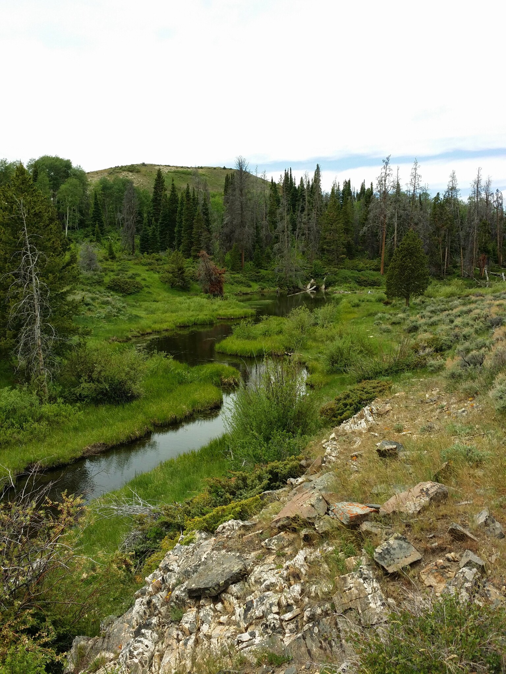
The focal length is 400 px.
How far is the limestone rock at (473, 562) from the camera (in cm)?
346.7
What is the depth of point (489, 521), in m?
3.979
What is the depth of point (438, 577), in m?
3.627
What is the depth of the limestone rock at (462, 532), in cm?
394.7
